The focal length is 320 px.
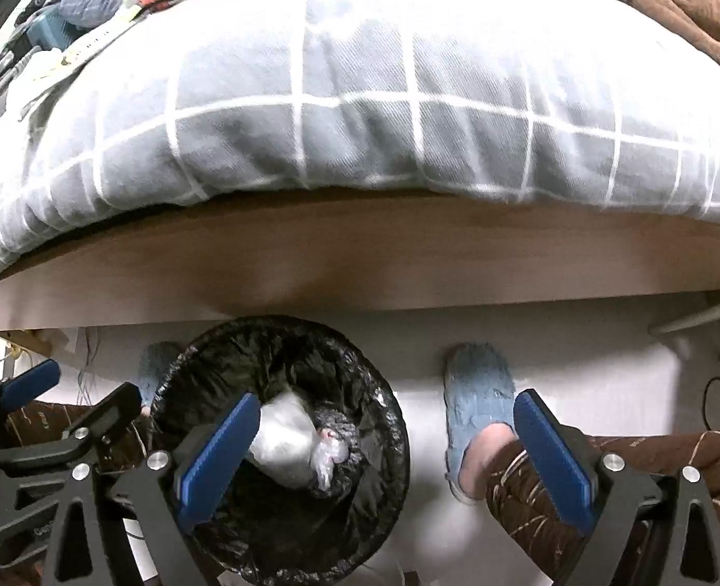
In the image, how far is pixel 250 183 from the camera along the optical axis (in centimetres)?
12.1

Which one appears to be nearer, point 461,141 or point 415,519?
point 461,141

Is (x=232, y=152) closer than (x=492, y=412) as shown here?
Yes

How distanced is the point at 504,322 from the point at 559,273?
32.4 centimetres

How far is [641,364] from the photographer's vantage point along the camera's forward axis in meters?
0.488

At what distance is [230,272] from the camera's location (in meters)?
0.232

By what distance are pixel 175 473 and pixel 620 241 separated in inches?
12.03

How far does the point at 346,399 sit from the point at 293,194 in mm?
265

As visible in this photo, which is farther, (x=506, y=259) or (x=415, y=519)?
(x=415, y=519)

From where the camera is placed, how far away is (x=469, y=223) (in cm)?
18.1

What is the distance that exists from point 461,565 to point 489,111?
0.634m

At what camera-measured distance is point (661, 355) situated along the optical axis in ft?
1.599

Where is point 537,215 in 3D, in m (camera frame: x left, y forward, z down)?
(-0.109, 0.173, -0.049)

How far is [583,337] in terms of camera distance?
20.67 inches

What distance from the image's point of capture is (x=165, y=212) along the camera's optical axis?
16.9cm

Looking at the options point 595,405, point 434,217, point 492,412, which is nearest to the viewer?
point 434,217

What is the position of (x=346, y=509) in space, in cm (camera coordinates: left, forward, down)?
(2.2, 32.0, 25.8)

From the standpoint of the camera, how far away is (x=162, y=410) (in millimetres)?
290

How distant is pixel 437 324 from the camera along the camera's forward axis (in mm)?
559

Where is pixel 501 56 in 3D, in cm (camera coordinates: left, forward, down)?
(-5.2, 9.1, -9.4)

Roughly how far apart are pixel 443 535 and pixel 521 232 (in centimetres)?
51.1

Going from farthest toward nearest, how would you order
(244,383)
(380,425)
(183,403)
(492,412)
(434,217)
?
(492,412), (244,383), (183,403), (380,425), (434,217)

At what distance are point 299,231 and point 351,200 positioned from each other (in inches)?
1.69
